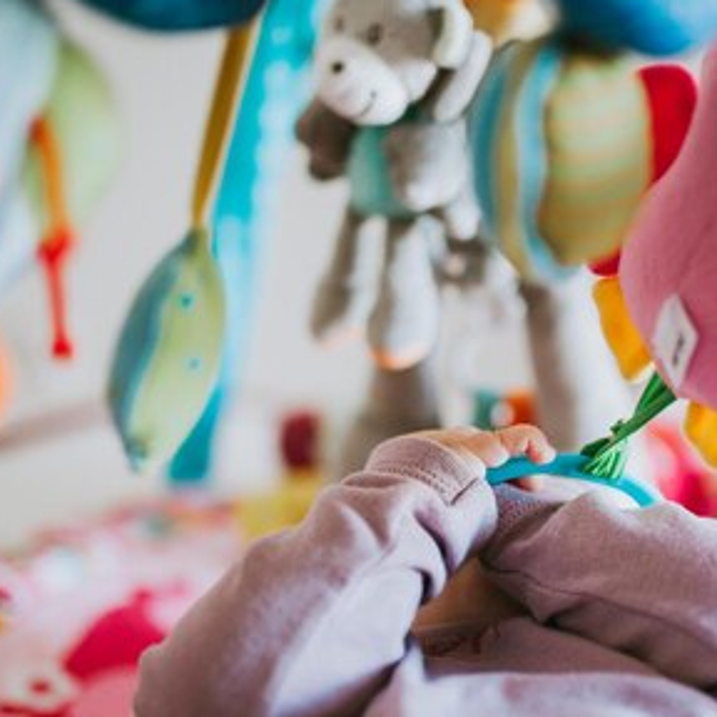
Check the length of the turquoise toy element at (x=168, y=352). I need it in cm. 8.8 centimetres, roughly.
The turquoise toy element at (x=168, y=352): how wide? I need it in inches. About 1.4 inches across.
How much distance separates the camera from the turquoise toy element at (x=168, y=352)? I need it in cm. Somewhere near 55.1 centimetres.
